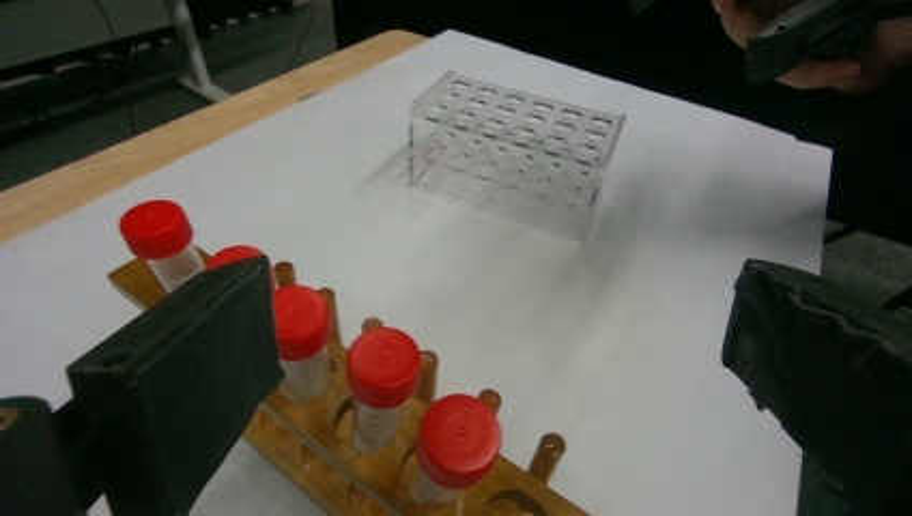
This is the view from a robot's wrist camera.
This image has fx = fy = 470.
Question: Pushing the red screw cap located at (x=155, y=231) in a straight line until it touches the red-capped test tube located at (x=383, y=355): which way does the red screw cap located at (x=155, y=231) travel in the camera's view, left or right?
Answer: Right.

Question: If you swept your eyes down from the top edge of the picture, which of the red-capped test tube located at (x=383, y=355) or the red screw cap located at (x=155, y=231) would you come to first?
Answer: The red screw cap.

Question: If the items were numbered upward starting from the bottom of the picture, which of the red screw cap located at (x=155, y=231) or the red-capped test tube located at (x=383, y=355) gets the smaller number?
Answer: The red-capped test tube.

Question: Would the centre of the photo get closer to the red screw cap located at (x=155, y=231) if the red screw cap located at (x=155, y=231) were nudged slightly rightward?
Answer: Yes.

